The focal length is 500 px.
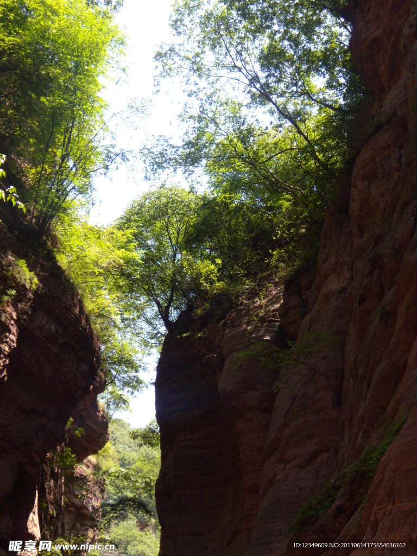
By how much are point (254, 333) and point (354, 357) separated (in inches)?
273

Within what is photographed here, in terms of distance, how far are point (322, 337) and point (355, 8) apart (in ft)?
38.1

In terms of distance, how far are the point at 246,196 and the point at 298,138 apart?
3534 millimetres

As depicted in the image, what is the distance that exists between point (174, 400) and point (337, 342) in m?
9.47

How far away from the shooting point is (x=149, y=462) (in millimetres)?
33969

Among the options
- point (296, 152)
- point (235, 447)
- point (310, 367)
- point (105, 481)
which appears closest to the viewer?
point (310, 367)

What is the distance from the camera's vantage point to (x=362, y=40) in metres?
15.3

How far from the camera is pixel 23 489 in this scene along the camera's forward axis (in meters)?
17.4

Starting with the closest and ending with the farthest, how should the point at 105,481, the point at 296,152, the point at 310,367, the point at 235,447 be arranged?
the point at 310,367 < the point at 235,447 < the point at 296,152 < the point at 105,481

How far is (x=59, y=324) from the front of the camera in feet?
56.0

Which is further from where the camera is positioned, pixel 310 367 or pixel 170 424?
pixel 170 424

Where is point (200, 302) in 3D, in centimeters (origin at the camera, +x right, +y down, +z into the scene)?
(-38, 108, 2228)

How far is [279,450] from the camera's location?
11750 mm

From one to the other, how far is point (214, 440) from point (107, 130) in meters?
12.3

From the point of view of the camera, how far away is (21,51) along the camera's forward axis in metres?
16.9

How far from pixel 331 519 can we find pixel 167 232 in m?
20.8

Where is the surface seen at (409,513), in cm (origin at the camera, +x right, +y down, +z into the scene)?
(192, 225, 477)

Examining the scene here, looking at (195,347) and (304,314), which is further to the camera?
(195,347)

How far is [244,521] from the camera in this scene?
14523 mm

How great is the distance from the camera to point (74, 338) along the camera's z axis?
17.9 m

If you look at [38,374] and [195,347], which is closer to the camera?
[38,374]

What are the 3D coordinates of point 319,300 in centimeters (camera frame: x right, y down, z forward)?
(300, 61, 1346)

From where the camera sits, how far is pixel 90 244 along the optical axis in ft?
60.8
